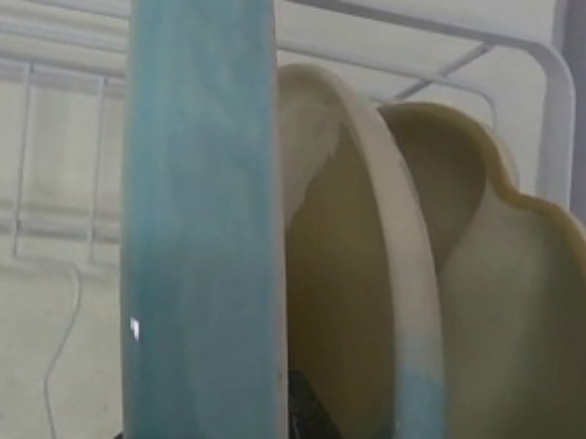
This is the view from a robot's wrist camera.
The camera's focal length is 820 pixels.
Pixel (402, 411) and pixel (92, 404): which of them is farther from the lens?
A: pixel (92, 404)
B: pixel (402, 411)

A: pixel (92, 404)

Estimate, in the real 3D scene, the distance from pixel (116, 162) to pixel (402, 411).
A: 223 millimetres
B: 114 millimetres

A: 223 millimetres

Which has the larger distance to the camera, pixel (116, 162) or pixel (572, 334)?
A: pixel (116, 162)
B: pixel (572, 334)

A: pixel (116, 162)

